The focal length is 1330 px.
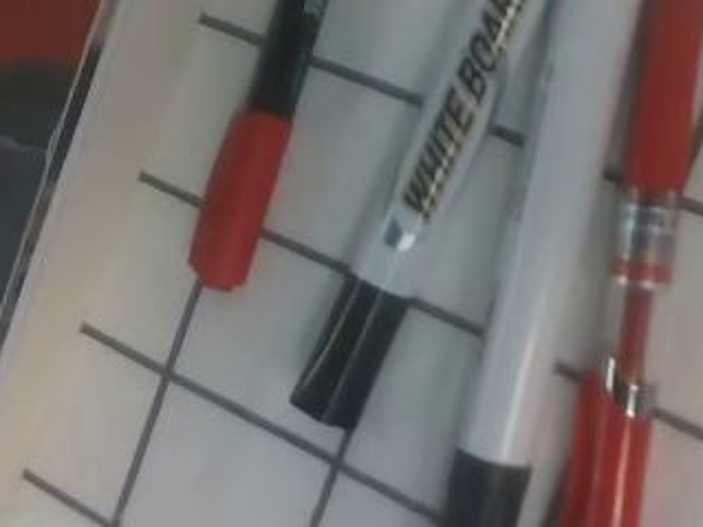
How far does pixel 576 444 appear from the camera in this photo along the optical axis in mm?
264

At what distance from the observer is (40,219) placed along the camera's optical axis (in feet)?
0.946

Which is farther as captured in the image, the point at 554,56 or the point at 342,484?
the point at 342,484

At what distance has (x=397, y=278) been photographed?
0.906 feet

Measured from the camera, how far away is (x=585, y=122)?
0.254m

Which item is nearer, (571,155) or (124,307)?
(571,155)

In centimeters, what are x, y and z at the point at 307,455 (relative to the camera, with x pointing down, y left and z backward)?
(4.3, 1.0, -29.8)

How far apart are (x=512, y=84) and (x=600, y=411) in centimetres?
6.8

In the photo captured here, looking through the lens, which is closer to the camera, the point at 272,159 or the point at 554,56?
the point at 554,56

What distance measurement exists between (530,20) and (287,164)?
0.067 meters

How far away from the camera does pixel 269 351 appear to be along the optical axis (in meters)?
0.302

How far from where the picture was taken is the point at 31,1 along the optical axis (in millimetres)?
286

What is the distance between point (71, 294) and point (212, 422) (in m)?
0.044

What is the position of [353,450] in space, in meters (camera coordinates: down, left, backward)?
(0.041, 0.000, -0.292)

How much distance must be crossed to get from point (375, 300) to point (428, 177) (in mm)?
29

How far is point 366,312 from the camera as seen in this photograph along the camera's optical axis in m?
0.279

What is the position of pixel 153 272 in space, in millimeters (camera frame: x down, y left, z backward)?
(2, 47, -318)

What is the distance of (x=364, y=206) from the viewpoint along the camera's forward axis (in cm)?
29.1

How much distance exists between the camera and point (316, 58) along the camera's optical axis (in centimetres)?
29.7

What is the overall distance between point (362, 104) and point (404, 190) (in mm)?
28
